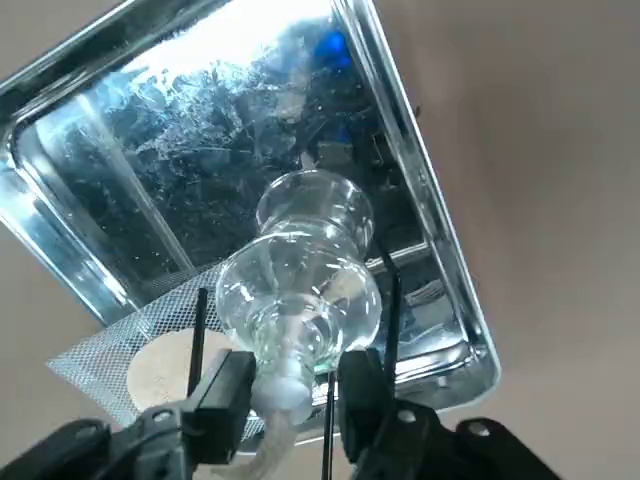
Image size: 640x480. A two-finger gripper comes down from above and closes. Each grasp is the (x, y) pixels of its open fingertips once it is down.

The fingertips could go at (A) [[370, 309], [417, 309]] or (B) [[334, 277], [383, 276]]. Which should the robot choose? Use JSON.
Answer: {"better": "A", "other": "misses"}

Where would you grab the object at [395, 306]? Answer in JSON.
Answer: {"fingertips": [[368, 306], [419, 307]]}

